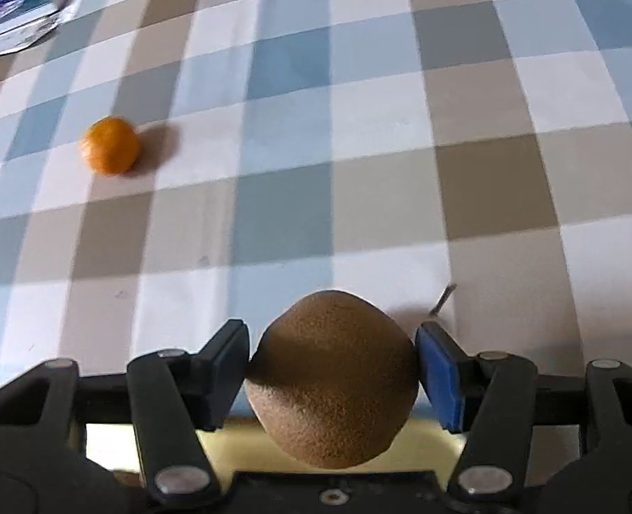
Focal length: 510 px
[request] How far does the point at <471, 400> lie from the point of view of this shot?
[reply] about 10 cm
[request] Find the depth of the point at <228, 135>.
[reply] about 35 cm
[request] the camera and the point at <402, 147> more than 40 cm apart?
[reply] nope
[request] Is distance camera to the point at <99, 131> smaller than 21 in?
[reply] yep
